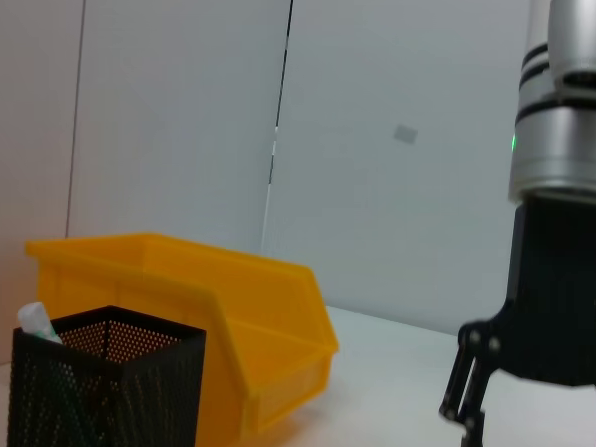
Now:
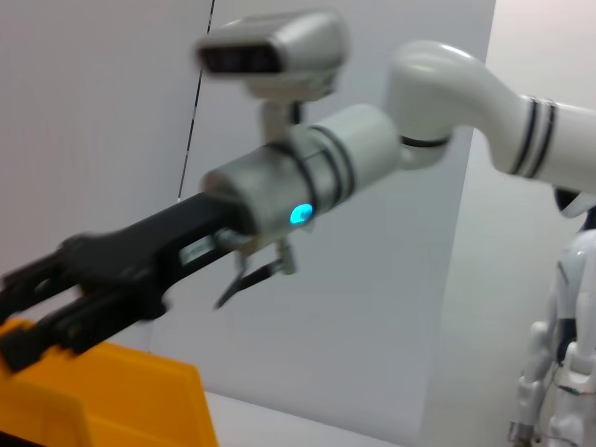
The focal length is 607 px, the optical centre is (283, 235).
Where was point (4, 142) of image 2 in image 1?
[120, 68]
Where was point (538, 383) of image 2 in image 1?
out of view
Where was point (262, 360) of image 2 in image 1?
[369, 272]
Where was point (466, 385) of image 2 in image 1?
hidden
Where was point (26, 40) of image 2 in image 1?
out of view
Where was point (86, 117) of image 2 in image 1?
[190, 39]
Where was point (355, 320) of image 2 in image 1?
[463, 230]
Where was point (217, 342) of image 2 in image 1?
[324, 256]
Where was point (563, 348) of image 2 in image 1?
out of view
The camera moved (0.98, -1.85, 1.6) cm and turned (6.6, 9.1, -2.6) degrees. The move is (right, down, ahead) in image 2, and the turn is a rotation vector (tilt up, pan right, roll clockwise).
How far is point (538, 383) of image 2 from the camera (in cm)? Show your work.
In image 1: out of view, so can't triangulate
Depth by eye ≈ 229.0 cm
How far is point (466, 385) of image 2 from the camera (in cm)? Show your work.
In image 1: hidden, so can't triangulate
Depth by eye ≈ 246.5 cm
